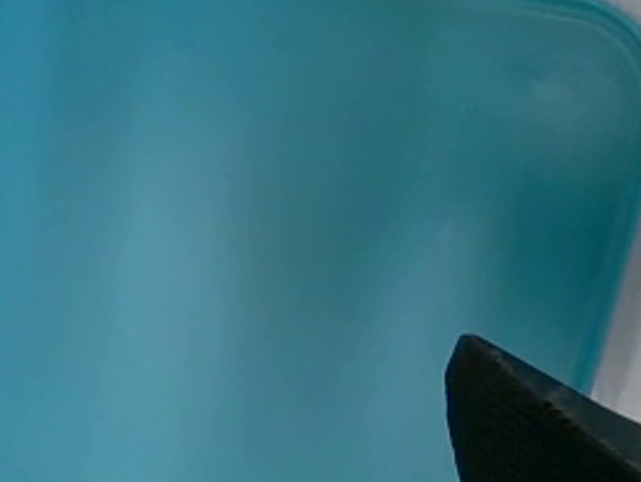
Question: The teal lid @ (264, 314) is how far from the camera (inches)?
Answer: 9.6 in

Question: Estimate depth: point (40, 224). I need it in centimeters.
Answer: 26.4 cm

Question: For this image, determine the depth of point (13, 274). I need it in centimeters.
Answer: 26.9 cm

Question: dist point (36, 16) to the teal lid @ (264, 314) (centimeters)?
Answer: 10.1 cm

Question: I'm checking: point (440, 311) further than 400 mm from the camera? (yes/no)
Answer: no

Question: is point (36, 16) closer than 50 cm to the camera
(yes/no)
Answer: yes

